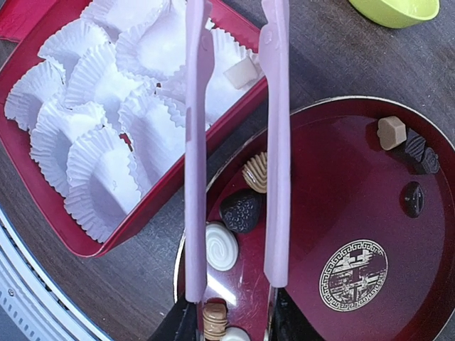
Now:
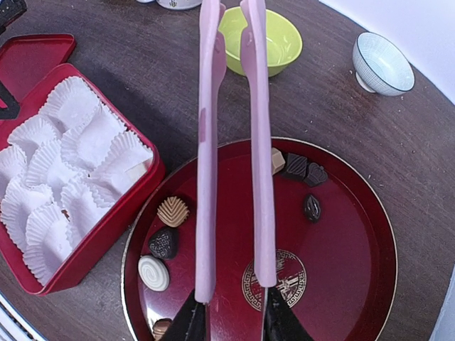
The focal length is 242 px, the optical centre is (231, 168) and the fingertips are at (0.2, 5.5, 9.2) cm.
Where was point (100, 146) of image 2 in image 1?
[171, 51]
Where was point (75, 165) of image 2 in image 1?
[137, 73]
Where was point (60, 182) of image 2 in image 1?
[114, 100]
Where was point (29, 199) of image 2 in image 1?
[70, 124]
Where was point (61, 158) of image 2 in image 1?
[116, 65]
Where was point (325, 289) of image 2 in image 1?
[397, 293]
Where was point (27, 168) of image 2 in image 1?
[66, 84]
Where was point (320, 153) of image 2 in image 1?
[438, 138]
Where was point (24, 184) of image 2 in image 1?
[62, 106]
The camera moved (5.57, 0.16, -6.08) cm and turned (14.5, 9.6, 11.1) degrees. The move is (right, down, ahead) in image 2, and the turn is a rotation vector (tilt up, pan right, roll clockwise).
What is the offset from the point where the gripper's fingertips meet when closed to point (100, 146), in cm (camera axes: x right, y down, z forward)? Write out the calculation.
In image 1: (171, 51)
Lens distortion: too large to triangulate
Estimated depth ≈ 22.9 cm
Right of the camera ≈ -13.8 cm
Down from the camera ≈ -2.3 cm
From the fingertips = (right, down, depth) - fingertips = (-13.8, -2.3, 22.9) - (0.2, 5.5, 9.2) = (-14.0, -7.8, 13.7) cm
Would closing now pinch that exact spot? no
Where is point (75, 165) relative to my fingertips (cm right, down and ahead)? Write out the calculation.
In image 1: (137, 73)
Lens distortion: too large to triangulate
Estimated depth ≈ 22.0 cm
Right of the camera ≈ -16.6 cm
Down from the camera ≈ -0.4 cm
From the fingertips = (right, down, depth) - fingertips = (-16.6, -0.4, 22.0) - (0.2, 5.5, 9.2) = (-16.8, -5.9, 12.8) cm
Would closing now pinch that exact spot? no
